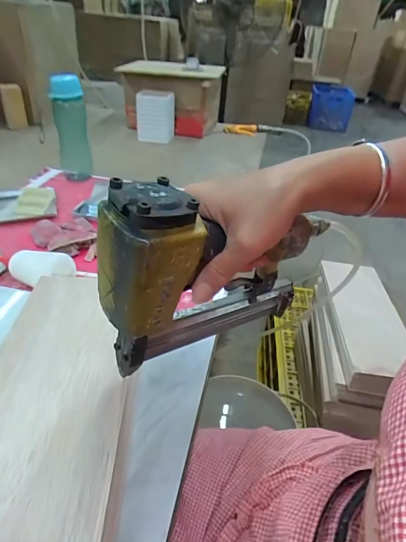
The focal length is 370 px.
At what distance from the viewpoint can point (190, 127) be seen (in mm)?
1359

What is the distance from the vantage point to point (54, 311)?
403 mm

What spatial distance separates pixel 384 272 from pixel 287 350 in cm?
104.0

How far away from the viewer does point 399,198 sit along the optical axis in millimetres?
315

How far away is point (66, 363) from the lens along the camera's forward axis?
1.144ft

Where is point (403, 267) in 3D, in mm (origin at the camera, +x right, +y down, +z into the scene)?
(977, -17, 1793)

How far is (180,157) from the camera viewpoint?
1.116 m

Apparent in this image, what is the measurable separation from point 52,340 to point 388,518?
31.4 centimetres

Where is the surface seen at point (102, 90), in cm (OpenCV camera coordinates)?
(-63.6, -114.9, 235.8)

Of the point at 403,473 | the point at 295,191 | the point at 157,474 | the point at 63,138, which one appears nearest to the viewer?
the point at 403,473

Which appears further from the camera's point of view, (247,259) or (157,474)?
(157,474)

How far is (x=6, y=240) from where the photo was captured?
719 mm

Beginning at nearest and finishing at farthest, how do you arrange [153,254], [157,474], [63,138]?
[153,254], [157,474], [63,138]

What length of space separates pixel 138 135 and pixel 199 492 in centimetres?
116.6

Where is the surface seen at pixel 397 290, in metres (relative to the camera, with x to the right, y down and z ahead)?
(0.972, 0.097, 1.832)

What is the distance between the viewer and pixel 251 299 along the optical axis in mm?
382

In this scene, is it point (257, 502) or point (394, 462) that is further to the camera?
point (257, 502)

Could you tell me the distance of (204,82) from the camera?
1263mm

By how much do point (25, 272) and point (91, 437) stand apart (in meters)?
0.369

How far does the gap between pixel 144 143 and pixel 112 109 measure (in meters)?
0.445

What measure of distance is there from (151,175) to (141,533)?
3.745 ft

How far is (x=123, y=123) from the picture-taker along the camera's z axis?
155.3 cm

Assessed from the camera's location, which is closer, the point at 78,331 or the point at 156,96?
the point at 78,331
